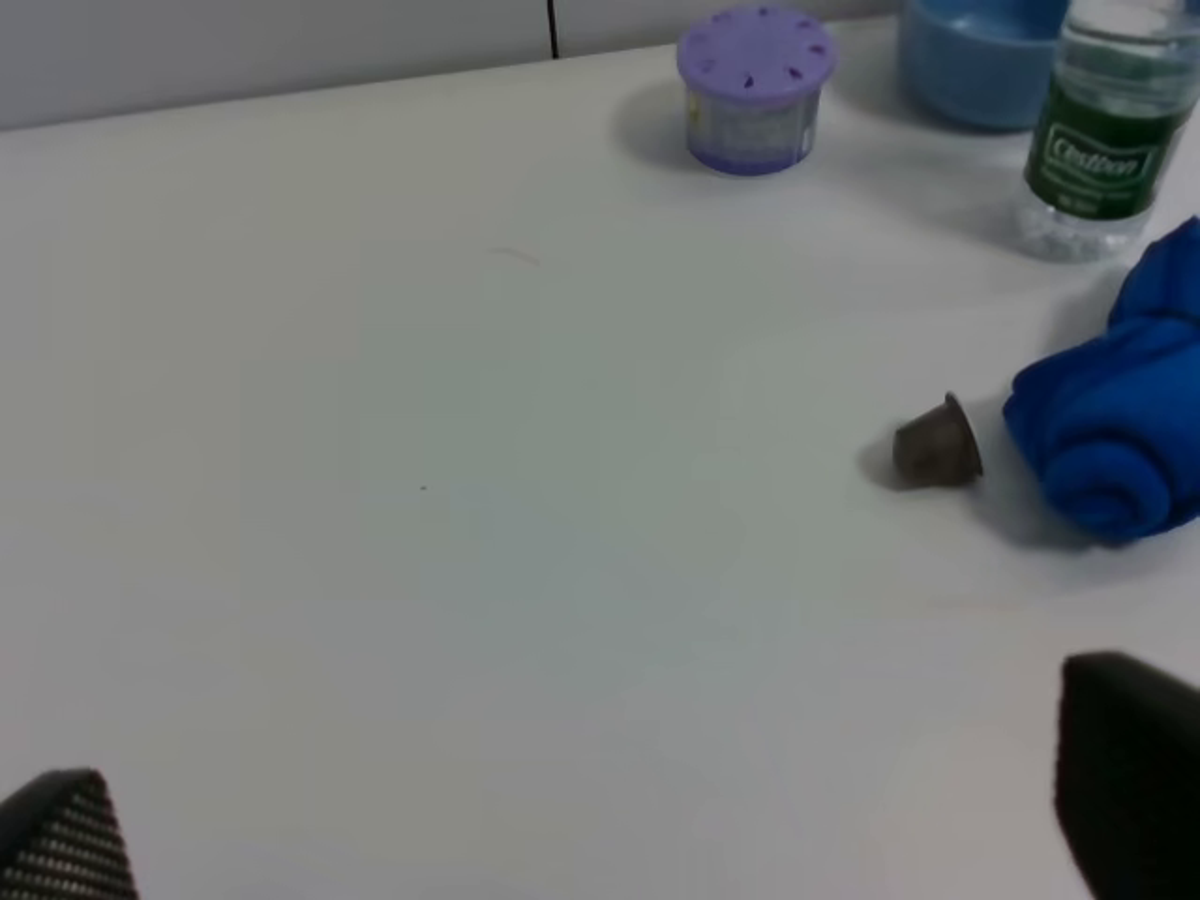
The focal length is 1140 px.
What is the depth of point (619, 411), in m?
0.481
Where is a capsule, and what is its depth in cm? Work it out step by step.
Location: (934, 443)
Endpoints: (893, 464), (971, 433)
Apparent span = √((971 − 893)² + (464 − 433)²) = 84 px
Physical span ≈ 3.2 cm
Distance from the camera = focal length × physical span / apparent span = 1140 × 3.2 / 84 = 43.4 cm
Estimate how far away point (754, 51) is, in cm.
54.2
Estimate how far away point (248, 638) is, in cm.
41.6
